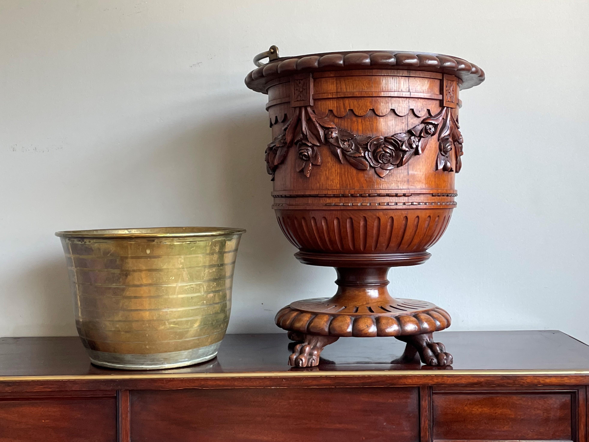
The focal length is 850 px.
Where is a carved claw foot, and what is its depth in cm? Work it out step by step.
Location: (423, 350)
Edge pixels: (396, 337), (451, 356)
Size in pixels = sqrt((451 - 396)**2 + (356 - 337)**2) = 58 px
Physical size ~ 10.1 cm
Distance from the camera = focal length * physical size / size in pixels = 850 * 10.1 / 58 = 148.0 cm
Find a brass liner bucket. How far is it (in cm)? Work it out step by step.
Location: (151, 292)
Edge pixels: (73, 297), (230, 289)
Size in pixels = sqrt((230 - 73)**2 + (297 - 289)**2) = 157 px
Physical size ~ 27.0 cm
Distance from the camera = focal length * physical size / size in pixels = 850 * 27.0 / 157 = 146.2 cm
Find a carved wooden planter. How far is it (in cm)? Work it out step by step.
Location: (363, 183)
Edge pixels: (363, 53), (363, 334)
Size in pixels = 334 - 53 = 281 px
Physical size ~ 48.5 cm
Distance from the camera = focal length * physical size / size in pixels = 850 * 48.5 / 281 = 146.7 cm
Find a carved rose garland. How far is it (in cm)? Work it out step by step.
Location: (361, 145)
Edge pixels: (267, 147), (462, 143)
Size in pixels = sqrt((462 - 267)**2 + (147 - 143)**2) = 195 px
Physical size ~ 33.4 cm
Distance from the camera = focal length * physical size / size in pixels = 850 * 33.4 / 195 = 145.6 cm
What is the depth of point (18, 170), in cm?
180.2
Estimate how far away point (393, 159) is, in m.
1.44
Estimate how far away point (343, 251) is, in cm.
148.8
